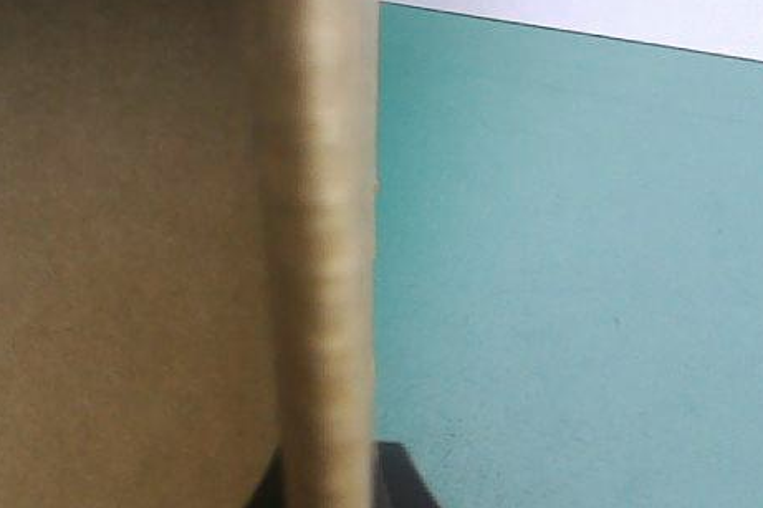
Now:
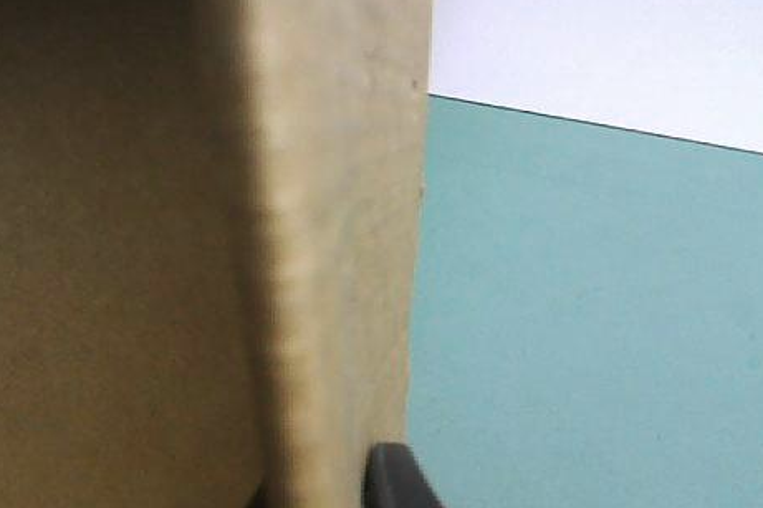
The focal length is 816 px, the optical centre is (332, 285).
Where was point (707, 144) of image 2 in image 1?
[696, 52]
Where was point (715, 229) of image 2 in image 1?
[693, 132]
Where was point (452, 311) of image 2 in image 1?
[431, 211]
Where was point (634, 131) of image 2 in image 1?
[622, 40]
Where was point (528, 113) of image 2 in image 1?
[522, 26]
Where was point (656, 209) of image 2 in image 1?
[637, 114]
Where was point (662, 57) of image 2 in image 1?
out of view
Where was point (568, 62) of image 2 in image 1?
out of view
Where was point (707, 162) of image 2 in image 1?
[694, 69]
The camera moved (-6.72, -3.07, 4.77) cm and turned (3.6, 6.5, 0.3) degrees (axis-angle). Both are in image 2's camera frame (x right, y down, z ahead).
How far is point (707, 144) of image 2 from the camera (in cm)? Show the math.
Match in image 1: (696, 52)
Lens distortion: small
Without the rotation = (696, 52) rotated by (-3.6, -6.5, -0.3) degrees = (584, 114)
Shift in x = 584 - 707 = -123 px
Pixels from centre = 584 - 332 = 252 px
Depth = (focal length × move right - pixels from centre × move ahead) / shift = (816 × (-6.72) - 252 × 4.77) / (-123) = (-5483.52 - 1202.04) / (-123) = -6685.56 / (-123) = 54.4 cm
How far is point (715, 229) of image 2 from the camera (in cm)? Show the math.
Match in image 1: (693, 132)
Lens distortion: small
Without the rotation = (693, 132) rotated by (-3.6, -6.5, -0.3) degrees = (584, 188)
Shift in x = 584 - 715 = -131 px
Pixels from centre = 584 - 332 = 252 px
Depth = (focal length × move right - pixels from centre × move ahead) / shift = (816 × (-6.72) - 252 × 4.77) / (-131) = (-5483.52 - 1202.04) / (-131) = -6685.56 / (-131) = 51.0 cm
